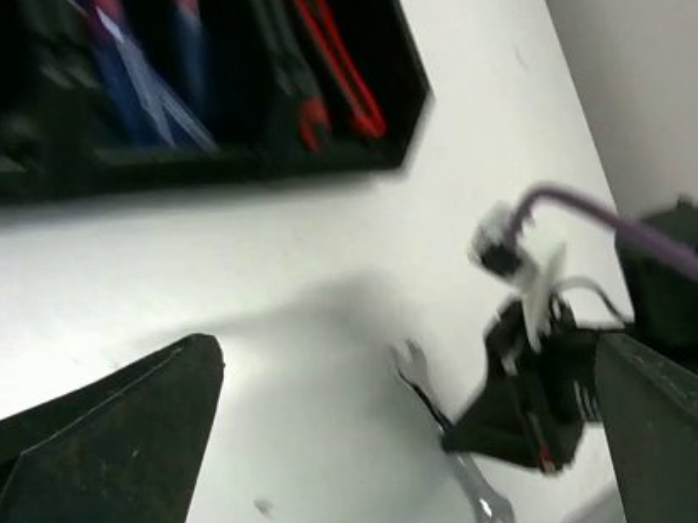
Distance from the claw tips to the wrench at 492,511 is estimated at 38.4 cm.
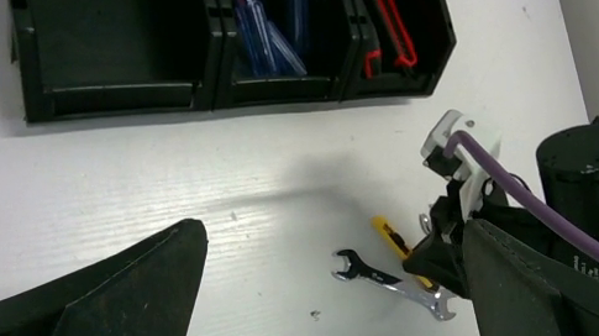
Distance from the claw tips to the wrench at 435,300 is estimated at 36.9 cm.
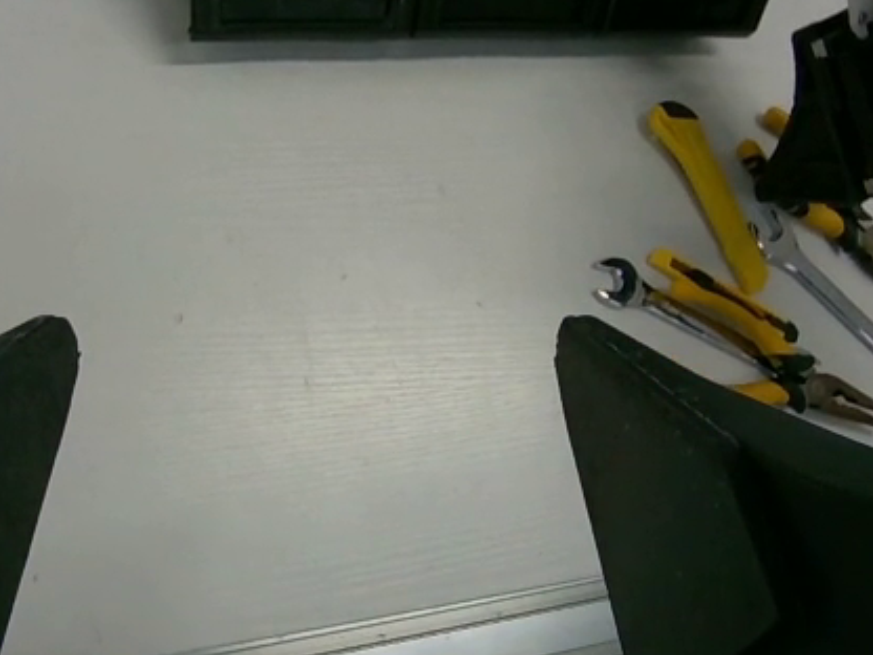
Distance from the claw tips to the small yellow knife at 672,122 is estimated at 40.8 cm.
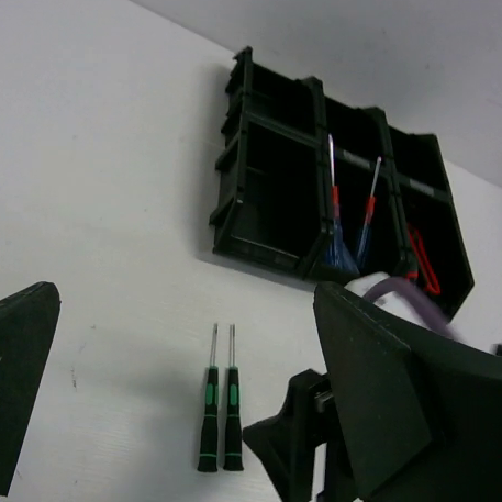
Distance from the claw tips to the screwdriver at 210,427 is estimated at 29.8 cm.
